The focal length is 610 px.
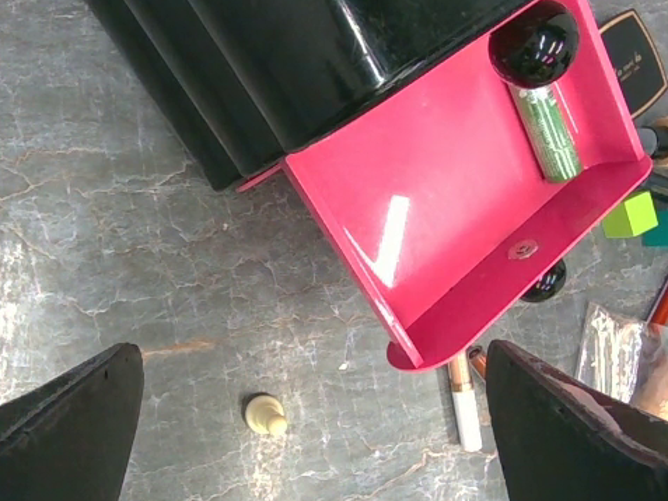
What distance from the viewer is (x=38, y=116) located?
11.66 inches

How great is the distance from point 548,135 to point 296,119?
7.18 inches

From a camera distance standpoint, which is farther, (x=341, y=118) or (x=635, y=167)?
(x=635, y=167)

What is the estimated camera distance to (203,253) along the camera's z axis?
1.068 ft

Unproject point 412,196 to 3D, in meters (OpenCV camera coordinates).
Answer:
(0.037, -0.026, 0.295)

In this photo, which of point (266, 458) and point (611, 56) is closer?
point (266, 458)

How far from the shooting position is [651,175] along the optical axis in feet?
1.406

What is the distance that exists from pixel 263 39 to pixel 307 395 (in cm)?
22.3

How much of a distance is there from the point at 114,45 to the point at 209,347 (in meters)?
0.164

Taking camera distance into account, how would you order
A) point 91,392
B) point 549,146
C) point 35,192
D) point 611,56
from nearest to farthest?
point 91,392
point 35,192
point 549,146
point 611,56

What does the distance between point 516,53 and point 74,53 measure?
21.4 cm

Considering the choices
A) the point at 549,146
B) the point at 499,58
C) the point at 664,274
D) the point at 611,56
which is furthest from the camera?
the point at 664,274

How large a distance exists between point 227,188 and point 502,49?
144 mm

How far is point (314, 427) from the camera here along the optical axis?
34.7 centimetres

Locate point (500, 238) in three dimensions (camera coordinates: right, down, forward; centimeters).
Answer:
(8.7, -0.6, 31.9)

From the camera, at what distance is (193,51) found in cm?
21.9

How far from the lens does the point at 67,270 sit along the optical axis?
0.300m

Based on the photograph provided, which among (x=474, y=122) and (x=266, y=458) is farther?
(x=266, y=458)

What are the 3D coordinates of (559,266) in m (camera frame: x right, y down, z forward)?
(0.114, 0.008, 0.310)

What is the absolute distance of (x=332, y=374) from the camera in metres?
0.352

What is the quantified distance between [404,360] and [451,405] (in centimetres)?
12.4

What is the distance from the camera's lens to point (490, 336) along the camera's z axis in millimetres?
393

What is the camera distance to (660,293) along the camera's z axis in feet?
1.476
